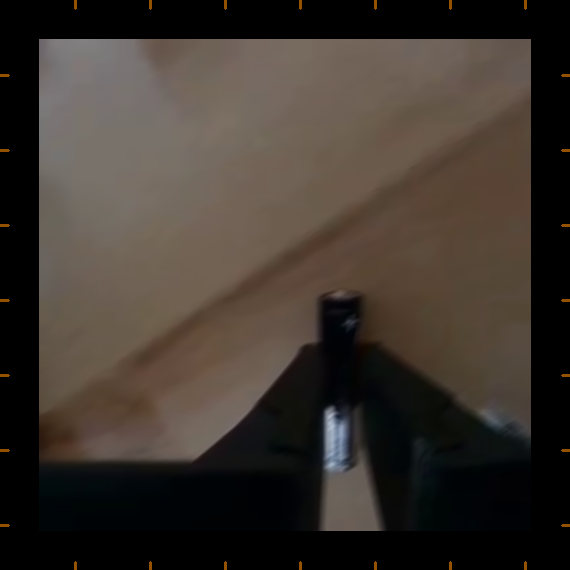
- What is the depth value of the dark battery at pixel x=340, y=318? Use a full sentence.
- Measured from the camera, the dark battery at pixel x=340, y=318 is 105mm away.
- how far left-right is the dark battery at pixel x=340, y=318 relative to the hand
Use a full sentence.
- The horizontal offset in the image from the tool tip to the dark battery at pixel x=340, y=318 is 1mm right.
